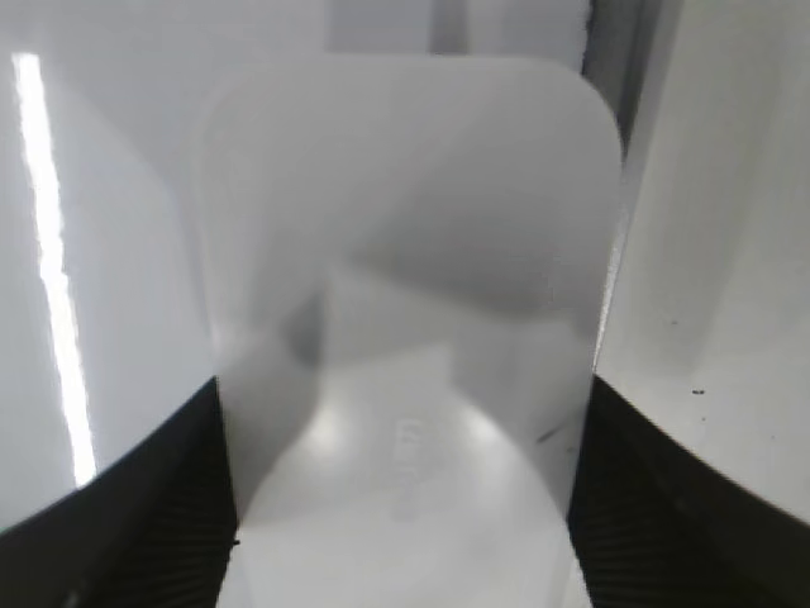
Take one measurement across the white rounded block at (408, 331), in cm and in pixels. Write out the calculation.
True size ≈ 6.0 cm
Edge pixels: (213, 331), (596, 331)
Size in the image = 596 - 213 = 383 px
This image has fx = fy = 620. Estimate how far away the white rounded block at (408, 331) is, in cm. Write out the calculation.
Distance from the camera = focal length * true size / size in the image = 620 * 6.0 / 383 = 9.7 cm
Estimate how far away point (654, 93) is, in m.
0.136
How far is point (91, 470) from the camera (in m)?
0.185
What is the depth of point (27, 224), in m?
0.156
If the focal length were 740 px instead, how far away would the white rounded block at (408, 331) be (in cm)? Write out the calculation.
Distance from the camera = focal length * true size / size in the image = 740 * 6.0 / 383 = 11.6 cm
